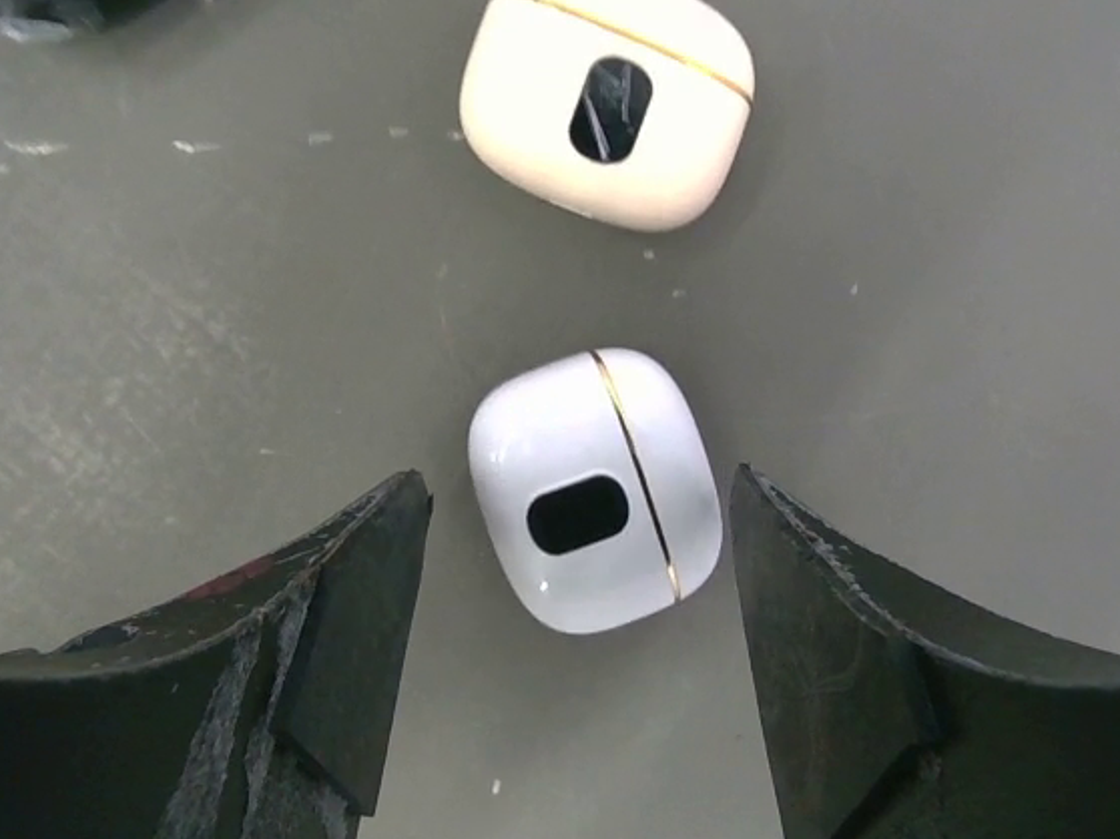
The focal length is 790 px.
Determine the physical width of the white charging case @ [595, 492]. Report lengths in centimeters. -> 4.3
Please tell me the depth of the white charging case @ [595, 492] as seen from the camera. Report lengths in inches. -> 5.7
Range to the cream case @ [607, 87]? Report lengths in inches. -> 5.5
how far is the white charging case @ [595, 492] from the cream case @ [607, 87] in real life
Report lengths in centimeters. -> 7.3
